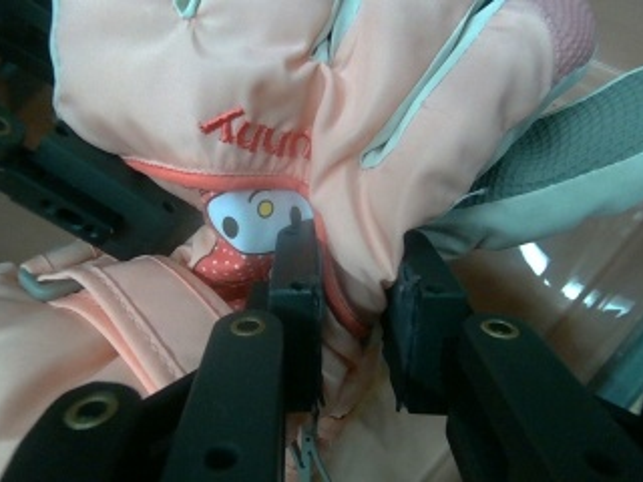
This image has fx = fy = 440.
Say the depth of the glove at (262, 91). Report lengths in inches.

3.5 inches

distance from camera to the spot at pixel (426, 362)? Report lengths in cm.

7.6 centimeters

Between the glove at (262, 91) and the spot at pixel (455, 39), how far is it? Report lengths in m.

0.038 meters

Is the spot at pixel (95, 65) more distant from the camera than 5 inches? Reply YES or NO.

NO

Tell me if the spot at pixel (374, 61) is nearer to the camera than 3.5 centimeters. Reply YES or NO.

NO

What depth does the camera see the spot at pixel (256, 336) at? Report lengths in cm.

6.4 centimeters

